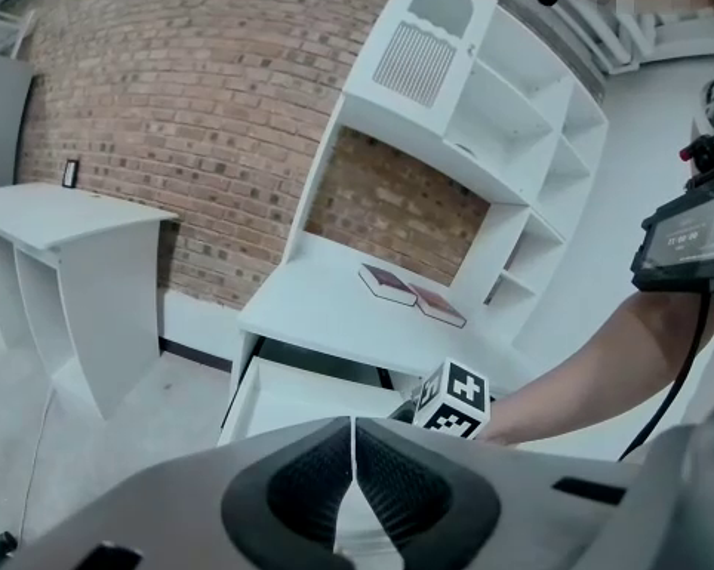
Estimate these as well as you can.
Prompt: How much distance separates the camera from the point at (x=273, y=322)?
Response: That's 355 millimeters.

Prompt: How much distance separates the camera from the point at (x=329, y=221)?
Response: That's 923 millimeters.

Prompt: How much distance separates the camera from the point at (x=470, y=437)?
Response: That's 200 millimeters.

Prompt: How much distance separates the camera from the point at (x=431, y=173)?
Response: That's 901 millimeters.

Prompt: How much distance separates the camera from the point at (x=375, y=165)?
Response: That's 867 millimeters.

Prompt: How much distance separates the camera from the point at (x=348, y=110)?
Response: That's 617 millimeters.

